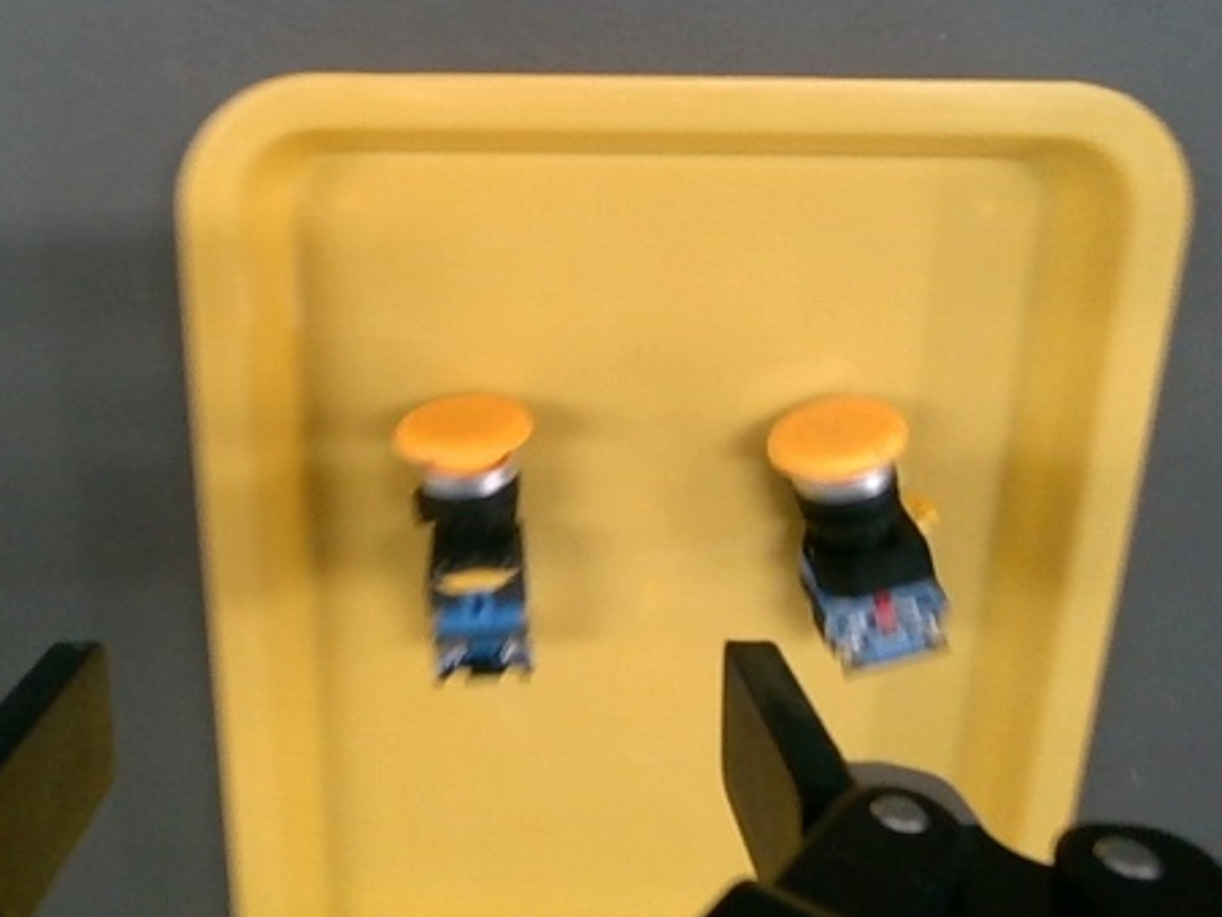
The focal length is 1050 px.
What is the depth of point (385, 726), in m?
0.354
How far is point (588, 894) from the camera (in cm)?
37.2
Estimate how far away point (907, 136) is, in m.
0.274
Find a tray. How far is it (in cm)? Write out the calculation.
Pixel: (674, 252)
Edge pixels: (201, 513), (1134, 513)
Size in the image = 1134 - 201 = 933 px
True size ≈ 26.7 cm
Distance from the camera = focal length × true size / size in the image = 1050 × 26.7 / 933 = 30.0 cm
